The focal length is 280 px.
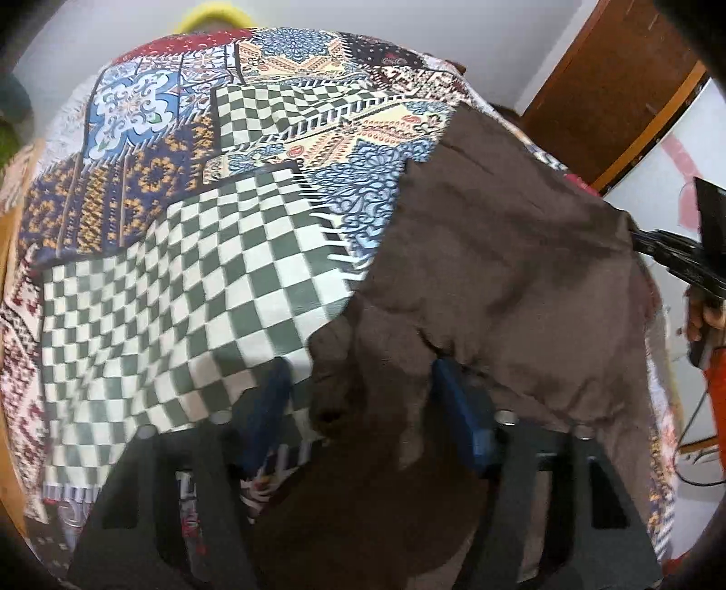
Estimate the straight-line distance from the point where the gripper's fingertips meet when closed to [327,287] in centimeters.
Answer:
4.1

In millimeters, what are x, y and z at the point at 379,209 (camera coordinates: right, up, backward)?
(9, 49, -160)

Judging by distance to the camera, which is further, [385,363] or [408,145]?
[408,145]

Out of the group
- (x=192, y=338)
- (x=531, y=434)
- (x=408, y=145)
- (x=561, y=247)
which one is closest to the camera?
(x=531, y=434)

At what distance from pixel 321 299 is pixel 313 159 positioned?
13.4 centimetres

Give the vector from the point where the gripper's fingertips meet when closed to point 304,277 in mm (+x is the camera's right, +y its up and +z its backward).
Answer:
(-29, 42, -1)

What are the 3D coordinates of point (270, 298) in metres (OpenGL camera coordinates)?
(-0.044, -0.003, -0.126)

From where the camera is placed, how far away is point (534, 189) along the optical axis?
18.9 cm

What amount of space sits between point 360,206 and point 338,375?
0.098 meters

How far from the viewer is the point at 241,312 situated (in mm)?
123

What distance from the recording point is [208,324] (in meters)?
0.123

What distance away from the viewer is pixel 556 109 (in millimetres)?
1331

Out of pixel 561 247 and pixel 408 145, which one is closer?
pixel 561 247

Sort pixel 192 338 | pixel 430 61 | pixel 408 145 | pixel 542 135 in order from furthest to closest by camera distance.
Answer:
pixel 542 135
pixel 430 61
pixel 408 145
pixel 192 338

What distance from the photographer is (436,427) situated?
9.9 cm

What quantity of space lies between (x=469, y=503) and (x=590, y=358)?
0.112 metres

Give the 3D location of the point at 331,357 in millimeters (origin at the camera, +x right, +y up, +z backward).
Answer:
(-14, -28, -117)

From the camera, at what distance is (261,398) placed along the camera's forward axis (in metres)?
0.083

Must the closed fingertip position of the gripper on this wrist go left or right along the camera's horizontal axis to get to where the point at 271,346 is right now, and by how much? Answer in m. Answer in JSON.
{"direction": "left", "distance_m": 0.042}

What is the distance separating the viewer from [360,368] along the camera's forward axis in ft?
0.359

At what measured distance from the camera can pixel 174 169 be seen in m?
0.199

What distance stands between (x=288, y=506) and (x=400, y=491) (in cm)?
4.7

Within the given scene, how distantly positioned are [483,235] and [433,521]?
153 millimetres

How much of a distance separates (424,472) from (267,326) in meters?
0.094

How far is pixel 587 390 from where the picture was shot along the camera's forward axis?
119mm

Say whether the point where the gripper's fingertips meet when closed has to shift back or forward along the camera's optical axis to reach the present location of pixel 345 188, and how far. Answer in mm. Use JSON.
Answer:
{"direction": "forward", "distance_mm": 42}

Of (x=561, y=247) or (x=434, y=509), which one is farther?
(x=561, y=247)
